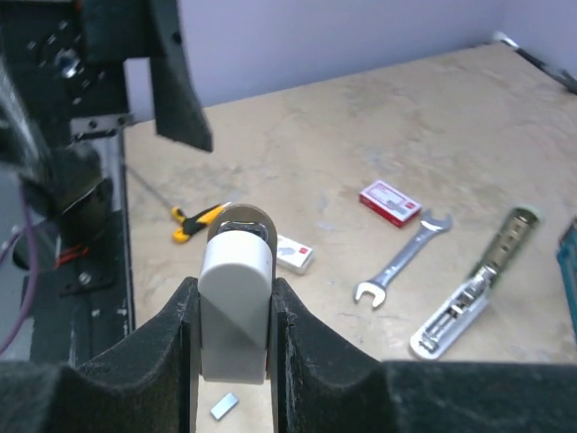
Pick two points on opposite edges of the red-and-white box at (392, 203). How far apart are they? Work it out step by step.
Real span ≈ 7.1 cm
Edge pixels: (367, 187), (413, 218)
Apparent span = sqrt((413 - 367)^2 + (218 - 187)^2) = 55 px
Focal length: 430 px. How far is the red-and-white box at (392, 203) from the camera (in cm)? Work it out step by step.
Depth = focal length * real span / apparent span = 430 * 7.1 / 55 = 55.5 cm
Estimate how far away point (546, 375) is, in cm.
3.4
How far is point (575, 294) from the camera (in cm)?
42.7
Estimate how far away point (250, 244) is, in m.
0.126
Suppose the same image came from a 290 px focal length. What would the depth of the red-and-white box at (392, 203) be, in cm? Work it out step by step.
Depth = focal length * real span / apparent span = 290 * 7.1 / 55 = 37.4 cm
